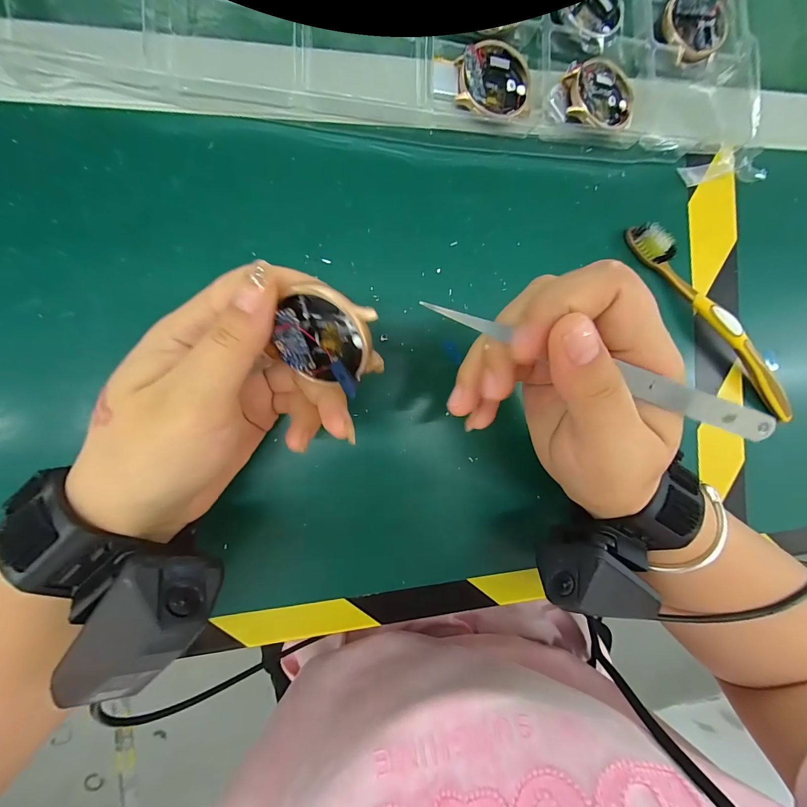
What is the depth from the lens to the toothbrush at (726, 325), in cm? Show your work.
Edges: (631, 227), (792, 414)
Physical span parallel to the image plane ~ 16.9 cm
Span in pixels = sqrt((792 - 631)**2 + (414 - 227)**2) = 247 px
Focal length ~ 350 px
Distance from the camera = focal length * physical span / span in pixels = 350 * 16.9 / 247 = 23.9 cm
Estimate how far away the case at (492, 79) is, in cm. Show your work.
Edges: (492, 39), (492, 118)
Physical span parallel to the image plane ~ 4.7 cm
Span in pixels = 118 - 39 = 79 px
Distance from the camera = focal length * physical span / span in pixels = 350 * 4.7 / 79 = 20.8 cm
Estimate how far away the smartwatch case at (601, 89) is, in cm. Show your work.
Edges: (597, 57), (597, 128)
Physical span parallel to the image plane ~ 4.5 cm
Span in pixels = 128 - 57 = 71 px
Distance from the camera = focal length * physical span / span in pixels = 350 * 4.5 / 71 = 22.2 cm
